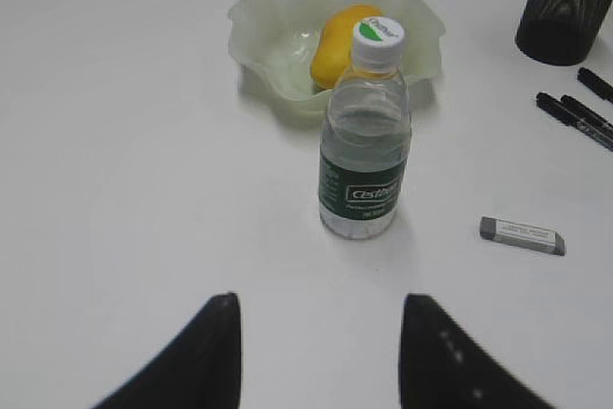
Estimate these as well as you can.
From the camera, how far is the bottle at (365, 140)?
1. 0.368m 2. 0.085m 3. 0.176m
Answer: 1
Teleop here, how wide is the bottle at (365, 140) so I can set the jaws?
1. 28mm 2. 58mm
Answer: 2
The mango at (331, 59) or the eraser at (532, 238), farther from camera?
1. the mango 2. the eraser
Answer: 1
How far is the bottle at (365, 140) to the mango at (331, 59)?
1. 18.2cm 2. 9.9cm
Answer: 1
